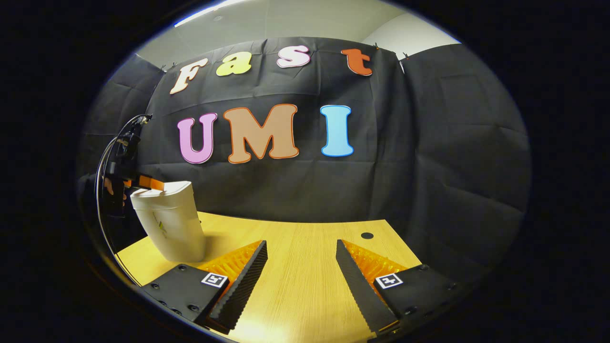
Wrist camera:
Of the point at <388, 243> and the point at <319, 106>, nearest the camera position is the point at <388, 243>.
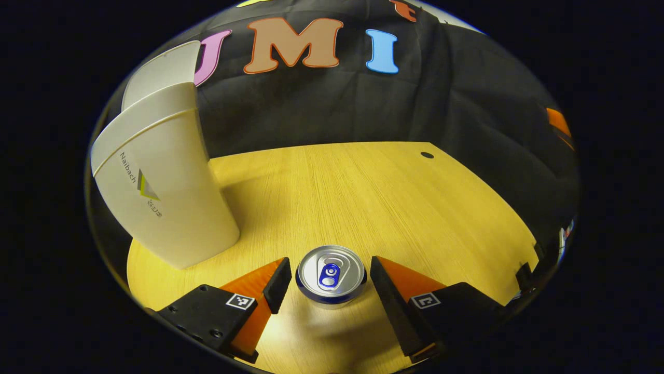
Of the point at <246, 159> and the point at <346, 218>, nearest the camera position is the point at <346, 218>.
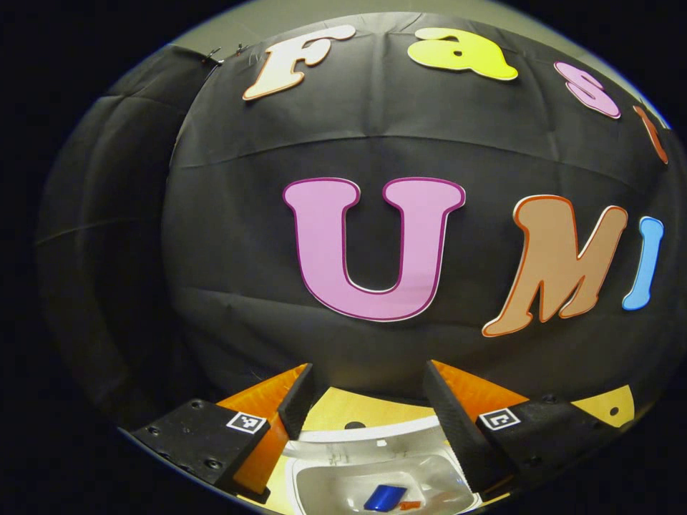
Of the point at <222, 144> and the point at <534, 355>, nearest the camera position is the point at <534, 355>.
